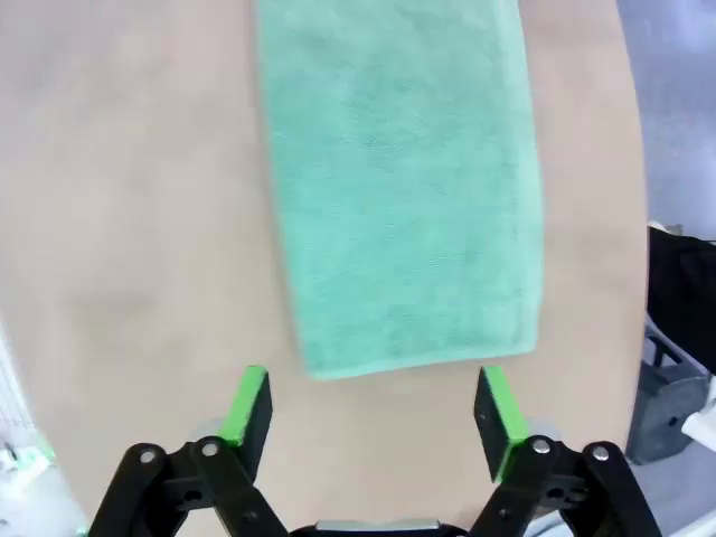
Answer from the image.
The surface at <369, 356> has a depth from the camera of 11.3 inches.
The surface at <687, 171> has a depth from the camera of 43.4 inches.
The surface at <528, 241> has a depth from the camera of 10.6 inches.
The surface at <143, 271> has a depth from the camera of 10.9 inches.
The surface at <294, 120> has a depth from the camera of 9.9 inches.
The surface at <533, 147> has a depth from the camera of 10.1 inches.
